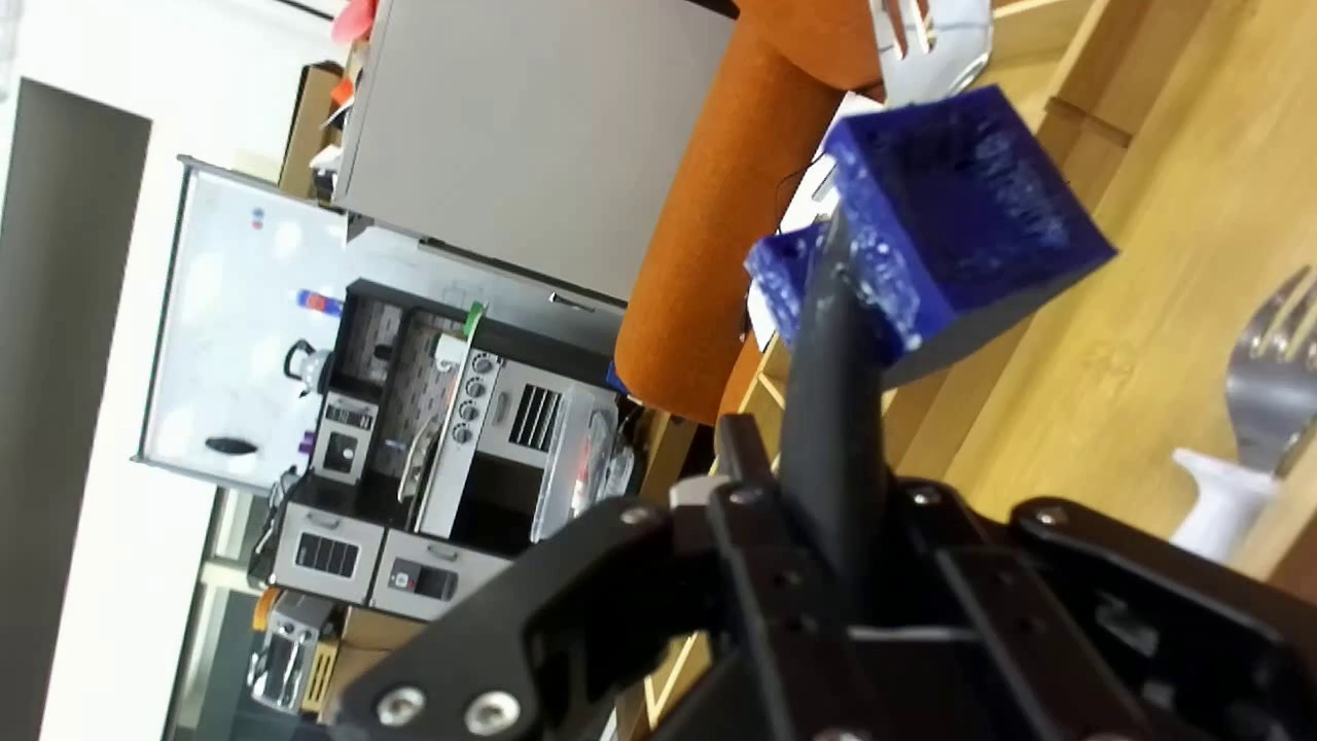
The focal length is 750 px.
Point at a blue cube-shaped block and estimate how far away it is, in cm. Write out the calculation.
Location: (967, 206)
Edges: (925, 105), (1006, 329)
Size in the image = √((1006 − 925)² + (329 − 105)²) = 238 px
True size ≈ 4.4 cm
Distance = focal length × true size ÷ size in the image = 750 × 4.4 ÷ 238 = 13.9 cm
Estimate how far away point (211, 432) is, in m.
2.02
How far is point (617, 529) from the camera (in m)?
0.12
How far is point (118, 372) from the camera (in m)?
2.10
